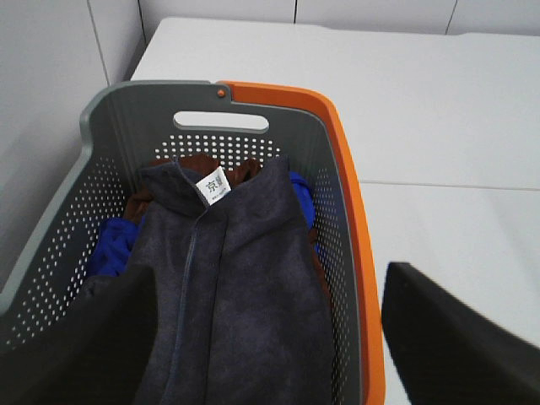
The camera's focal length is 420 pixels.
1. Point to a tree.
No tree in view.
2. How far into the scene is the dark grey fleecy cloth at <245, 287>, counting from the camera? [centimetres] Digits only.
42.4
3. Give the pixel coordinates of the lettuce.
Can't see any lettuce.
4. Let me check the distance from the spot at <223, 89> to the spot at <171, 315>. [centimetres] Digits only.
25.4
